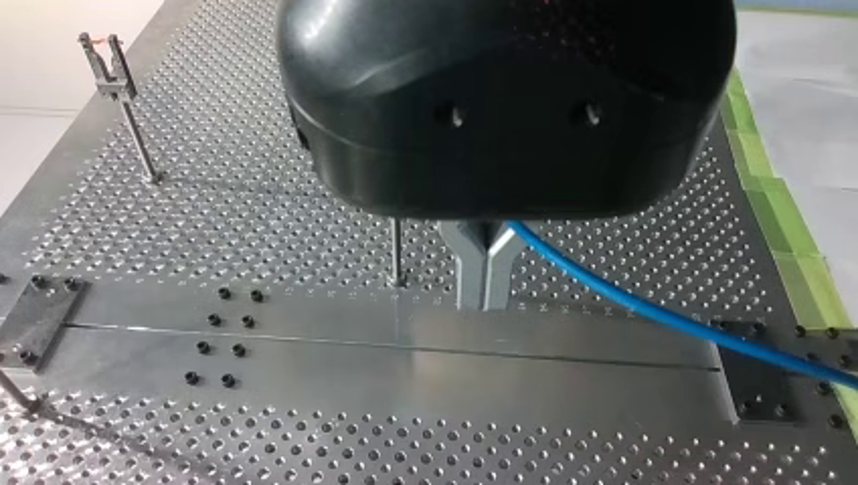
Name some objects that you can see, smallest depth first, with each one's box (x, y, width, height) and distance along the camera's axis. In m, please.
1. thin metal rod: [0, 370, 38, 42], 0.491 m
2. metal clamp: [79, 32, 83, 152], 0.580 m
3. thin metal rod: [391, 218, 14, 69], 0.588 m
4. thin metal rod: [119, 101, 41, 83], 0.671 m

